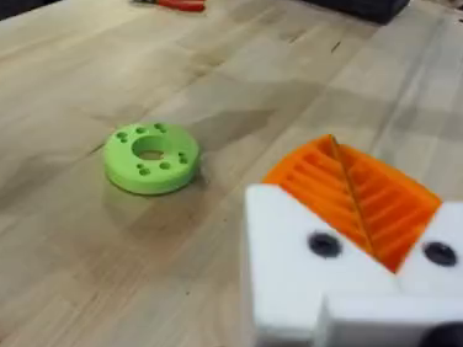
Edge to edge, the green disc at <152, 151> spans 8.3 cm.
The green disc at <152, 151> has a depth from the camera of 43.8 cm.
